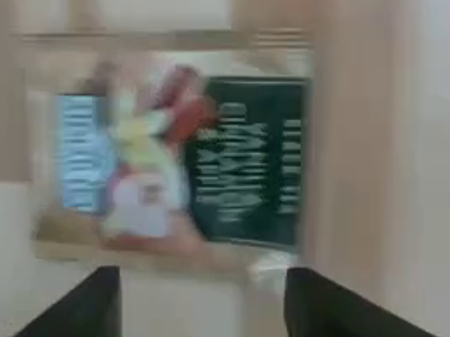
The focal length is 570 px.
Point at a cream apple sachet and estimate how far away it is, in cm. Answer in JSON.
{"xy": [169, 110], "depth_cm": 14.3}
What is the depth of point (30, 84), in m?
0.158
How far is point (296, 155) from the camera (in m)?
0.136
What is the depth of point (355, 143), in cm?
13.3
